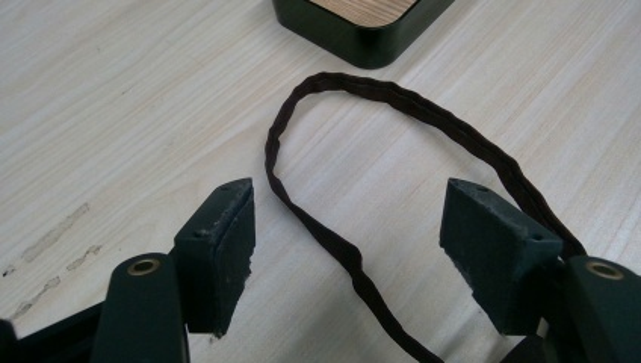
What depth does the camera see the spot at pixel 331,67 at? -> Depth: 0.202 m.
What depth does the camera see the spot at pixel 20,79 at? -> Depth: 0.226 m.
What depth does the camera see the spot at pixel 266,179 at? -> Depth: 0.172 m.
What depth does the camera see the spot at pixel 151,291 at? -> Depth: 0.060 m.
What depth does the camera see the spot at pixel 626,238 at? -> Depth: 0.142 m.
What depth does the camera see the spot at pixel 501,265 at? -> Depth: 0.075 m.
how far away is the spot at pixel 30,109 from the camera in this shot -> The depth is 0.212 m.
